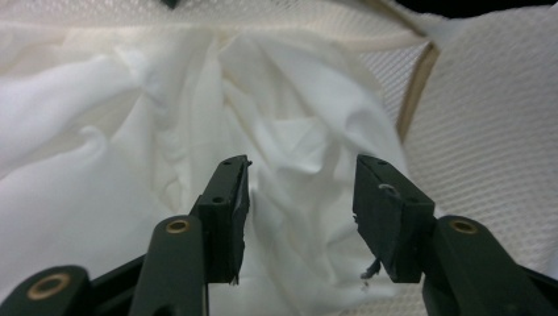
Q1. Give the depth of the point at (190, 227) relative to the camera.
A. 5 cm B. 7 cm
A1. B.

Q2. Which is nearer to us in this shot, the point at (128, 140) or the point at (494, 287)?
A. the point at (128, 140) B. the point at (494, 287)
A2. B.

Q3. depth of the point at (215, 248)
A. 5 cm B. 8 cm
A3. B.

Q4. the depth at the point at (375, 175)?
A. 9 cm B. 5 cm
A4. A.

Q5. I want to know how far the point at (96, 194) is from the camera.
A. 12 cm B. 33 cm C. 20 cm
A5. C.

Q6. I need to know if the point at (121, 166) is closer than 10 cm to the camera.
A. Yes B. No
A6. B.

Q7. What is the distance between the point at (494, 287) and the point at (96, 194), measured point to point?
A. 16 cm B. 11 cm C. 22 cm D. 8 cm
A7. C.

